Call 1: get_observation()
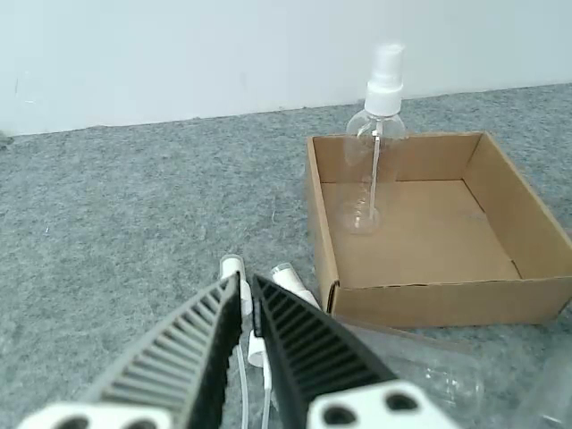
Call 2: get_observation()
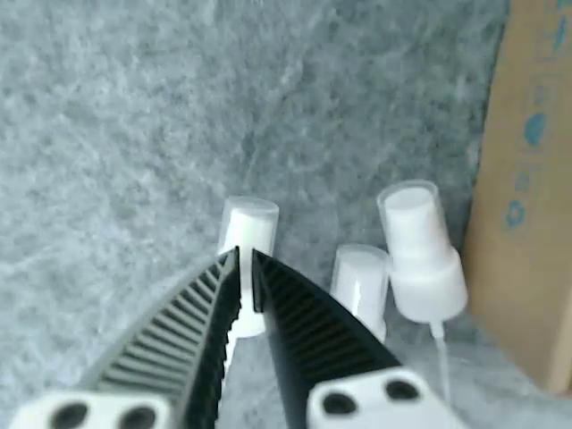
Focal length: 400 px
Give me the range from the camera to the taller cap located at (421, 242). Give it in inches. 5.0
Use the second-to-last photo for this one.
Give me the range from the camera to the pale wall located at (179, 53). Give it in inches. 20.4
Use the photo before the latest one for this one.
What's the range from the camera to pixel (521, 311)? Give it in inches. 11.9
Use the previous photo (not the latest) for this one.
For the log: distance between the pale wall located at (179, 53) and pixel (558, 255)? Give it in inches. 18.5
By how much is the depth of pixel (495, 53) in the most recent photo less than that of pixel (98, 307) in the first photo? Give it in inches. 8.8
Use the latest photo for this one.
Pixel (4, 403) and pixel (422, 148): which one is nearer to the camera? pixel (422, 148)
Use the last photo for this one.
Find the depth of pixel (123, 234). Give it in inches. 5.4
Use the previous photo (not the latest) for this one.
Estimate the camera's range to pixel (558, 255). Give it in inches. 12.3
